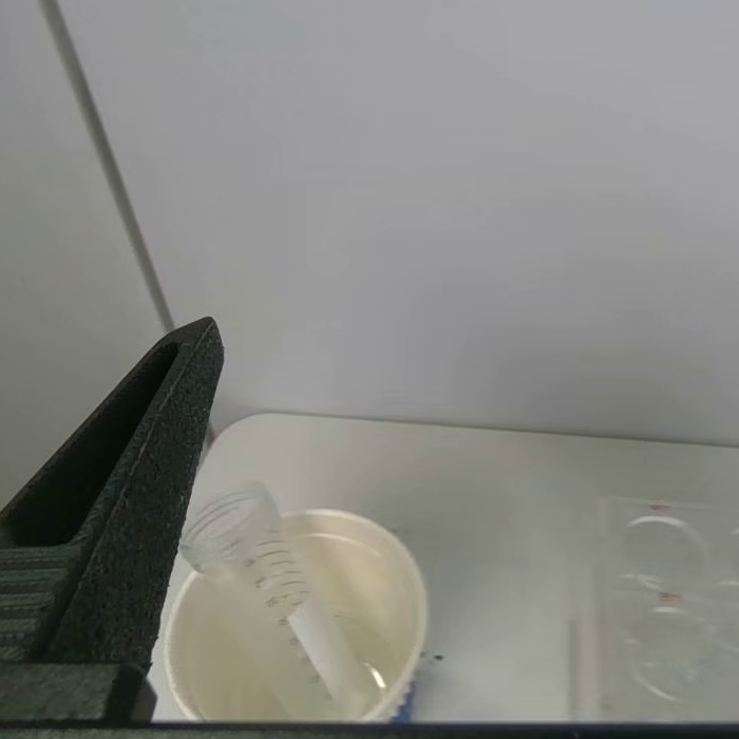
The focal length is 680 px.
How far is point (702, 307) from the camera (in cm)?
31.4
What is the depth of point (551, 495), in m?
0.35
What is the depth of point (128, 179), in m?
0.31
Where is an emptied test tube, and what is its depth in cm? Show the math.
Pixel: (237, 551)
Endpoints: (237, 636), (313, 593)
Span in pixels = √((313 − 237)² + (636 − 593)²) = 87 px
Physical span ≈ 2.8 cm
Distance = focal length × physical span / span in pixels = 680 × 2.8 / 87 = 21.9 cm
